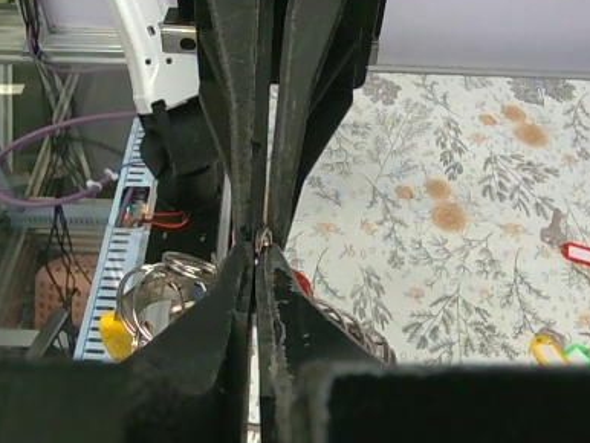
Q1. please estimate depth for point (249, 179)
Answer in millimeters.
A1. Approximately 163 mm

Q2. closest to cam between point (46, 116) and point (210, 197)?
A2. Point (210, 197)

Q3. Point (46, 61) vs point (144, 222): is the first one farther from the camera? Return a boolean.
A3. True

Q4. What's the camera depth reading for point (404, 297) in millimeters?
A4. Approximately 595 mm

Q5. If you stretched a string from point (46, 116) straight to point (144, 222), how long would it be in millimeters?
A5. Approximately 225 mm

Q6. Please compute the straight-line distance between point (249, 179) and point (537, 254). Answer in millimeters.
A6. Approximately 542 mm

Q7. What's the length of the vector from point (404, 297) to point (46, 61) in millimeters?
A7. Approximately 572 mm

